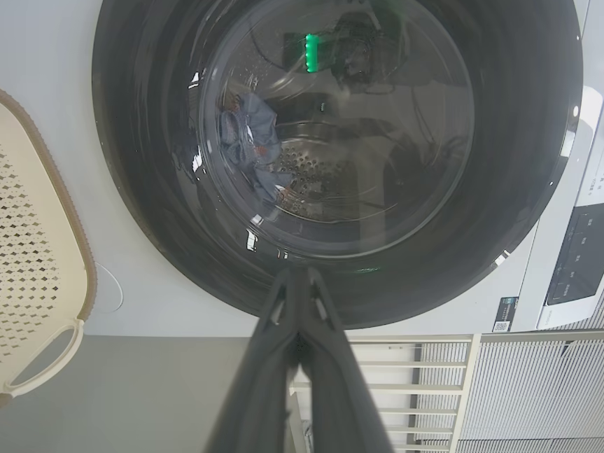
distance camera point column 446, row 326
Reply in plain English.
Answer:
About 48.6cm from the camera.
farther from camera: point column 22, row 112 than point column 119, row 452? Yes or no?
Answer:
No.
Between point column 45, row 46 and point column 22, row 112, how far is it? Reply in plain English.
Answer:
approx 7.5cm
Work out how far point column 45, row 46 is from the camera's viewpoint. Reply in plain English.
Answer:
It's roughly 36.8cm from the lens.
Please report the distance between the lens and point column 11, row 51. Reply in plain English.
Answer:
Somewhere near 37.5cm.
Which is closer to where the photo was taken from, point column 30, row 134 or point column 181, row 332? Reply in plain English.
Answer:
Point column 30, row 134 is closer.
